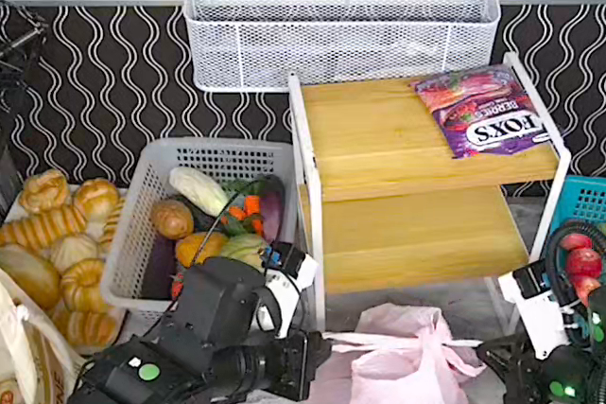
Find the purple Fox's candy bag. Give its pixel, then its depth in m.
(481, 113), 0.818 m
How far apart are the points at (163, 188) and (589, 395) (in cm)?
78.2
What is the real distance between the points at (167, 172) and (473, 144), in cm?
56.8
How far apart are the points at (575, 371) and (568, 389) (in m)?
0.02
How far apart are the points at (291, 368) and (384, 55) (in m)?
0.51
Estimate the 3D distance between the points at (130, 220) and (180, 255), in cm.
9.1
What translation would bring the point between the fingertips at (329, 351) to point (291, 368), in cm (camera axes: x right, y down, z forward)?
-3.8, 0.6, -9.8
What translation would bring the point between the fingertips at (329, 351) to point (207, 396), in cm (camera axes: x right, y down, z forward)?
-10.3, 1.6, -19.2
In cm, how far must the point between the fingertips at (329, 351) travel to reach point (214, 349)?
21.9
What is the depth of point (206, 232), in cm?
114.2
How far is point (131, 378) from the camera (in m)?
0.54
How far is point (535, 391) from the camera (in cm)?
70.1
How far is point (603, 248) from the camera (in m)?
0.57
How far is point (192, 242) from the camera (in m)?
1.10
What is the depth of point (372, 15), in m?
0.60
